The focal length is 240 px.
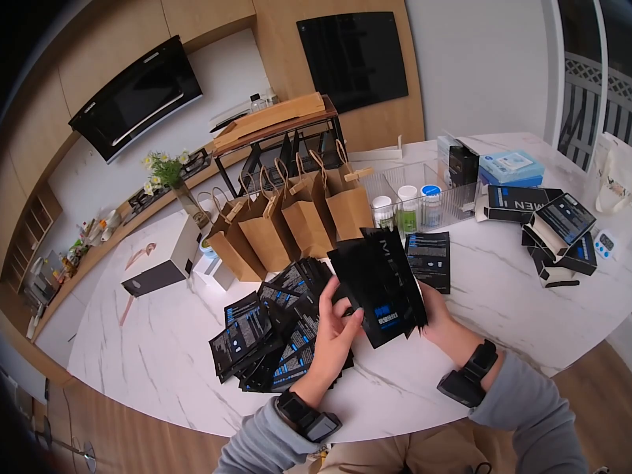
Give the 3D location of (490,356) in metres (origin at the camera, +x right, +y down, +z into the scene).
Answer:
(0.234, 0.165, 0.237)

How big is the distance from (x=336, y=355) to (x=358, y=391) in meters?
0.09

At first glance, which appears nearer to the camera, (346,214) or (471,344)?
(471,344)

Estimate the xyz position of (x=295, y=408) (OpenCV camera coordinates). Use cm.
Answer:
(-3.7, 23.5, 27.3)

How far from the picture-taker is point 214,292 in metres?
0.57

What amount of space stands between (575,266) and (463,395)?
1.144 ft

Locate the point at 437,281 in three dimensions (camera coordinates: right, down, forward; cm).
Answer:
(22.8, 8.4, 41.2)

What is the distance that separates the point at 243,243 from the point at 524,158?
792 mm

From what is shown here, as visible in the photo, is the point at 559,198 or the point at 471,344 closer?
the point at 471,344

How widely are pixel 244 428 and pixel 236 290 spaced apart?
33.0 centimetres

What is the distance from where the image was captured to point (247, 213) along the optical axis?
49.0cm

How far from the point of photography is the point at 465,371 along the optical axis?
9.78 inches

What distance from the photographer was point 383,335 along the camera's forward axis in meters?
0.30

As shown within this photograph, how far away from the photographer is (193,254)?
0.72 meters

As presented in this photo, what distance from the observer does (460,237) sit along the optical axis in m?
0.47

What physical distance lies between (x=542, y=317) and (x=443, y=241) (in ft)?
0.90

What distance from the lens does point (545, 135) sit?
0.74 m

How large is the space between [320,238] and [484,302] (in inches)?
14.04

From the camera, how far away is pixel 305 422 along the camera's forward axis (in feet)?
0.88

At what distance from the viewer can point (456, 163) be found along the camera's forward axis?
434 millimetres
